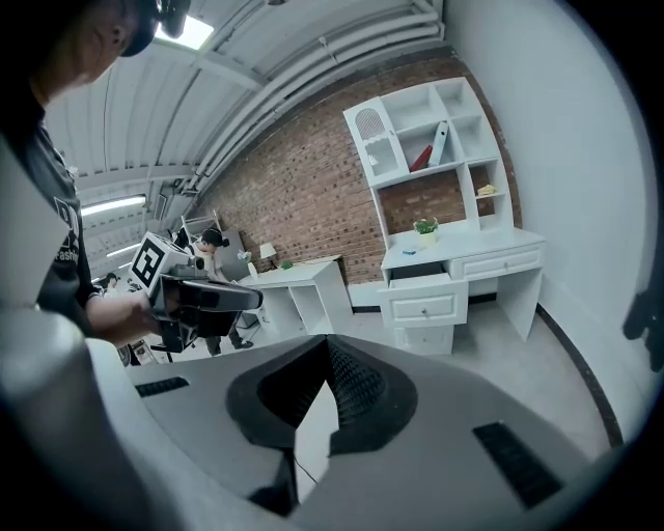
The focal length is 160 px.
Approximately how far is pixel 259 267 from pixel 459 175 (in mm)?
2718

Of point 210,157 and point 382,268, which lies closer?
point 382,268

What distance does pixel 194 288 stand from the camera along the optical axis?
0.160 metres

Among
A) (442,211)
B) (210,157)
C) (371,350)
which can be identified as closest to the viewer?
(371,350)

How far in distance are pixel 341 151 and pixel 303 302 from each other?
1.528 meters

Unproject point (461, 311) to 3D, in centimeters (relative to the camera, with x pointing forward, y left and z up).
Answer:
(54.1, -56.8, -22.3)

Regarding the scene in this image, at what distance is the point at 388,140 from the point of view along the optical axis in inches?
36.17

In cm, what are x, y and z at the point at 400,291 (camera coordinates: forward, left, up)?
(63.9, -31.2, -13.9)

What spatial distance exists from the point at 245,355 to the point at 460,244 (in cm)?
113.7

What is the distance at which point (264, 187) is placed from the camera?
190.8cm

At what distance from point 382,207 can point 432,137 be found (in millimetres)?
743

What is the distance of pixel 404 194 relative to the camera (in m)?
1.261

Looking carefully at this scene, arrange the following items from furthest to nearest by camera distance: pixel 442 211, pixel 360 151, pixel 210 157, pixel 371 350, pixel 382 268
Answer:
pixel 210 157, pixel 442 211, pixel 360 151, pixel 382 268, pixel 371 350

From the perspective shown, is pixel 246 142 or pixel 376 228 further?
pixel 246 142

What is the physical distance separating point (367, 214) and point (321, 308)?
1098mm

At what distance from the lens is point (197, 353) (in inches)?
68.15

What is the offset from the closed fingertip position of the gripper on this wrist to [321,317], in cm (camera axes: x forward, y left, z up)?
(156.4, 8.0, -58.7)

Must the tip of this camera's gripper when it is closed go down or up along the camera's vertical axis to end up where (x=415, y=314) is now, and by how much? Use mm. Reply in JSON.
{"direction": "down", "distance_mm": 196}

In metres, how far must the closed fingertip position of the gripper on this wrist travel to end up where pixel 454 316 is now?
0.746

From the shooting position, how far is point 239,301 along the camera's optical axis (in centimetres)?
18.3

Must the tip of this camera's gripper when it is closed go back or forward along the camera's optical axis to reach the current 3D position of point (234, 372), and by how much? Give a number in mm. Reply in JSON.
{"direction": "back", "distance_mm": 55}

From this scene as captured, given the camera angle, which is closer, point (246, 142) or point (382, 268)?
point (382, 268)

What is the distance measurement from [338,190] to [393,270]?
95.9 centimetres

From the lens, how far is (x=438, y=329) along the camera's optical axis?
863mm

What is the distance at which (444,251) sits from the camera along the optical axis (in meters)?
0.790

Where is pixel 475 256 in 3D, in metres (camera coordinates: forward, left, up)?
(0.643, -0.763, 0.016)

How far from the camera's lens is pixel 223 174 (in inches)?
87.18
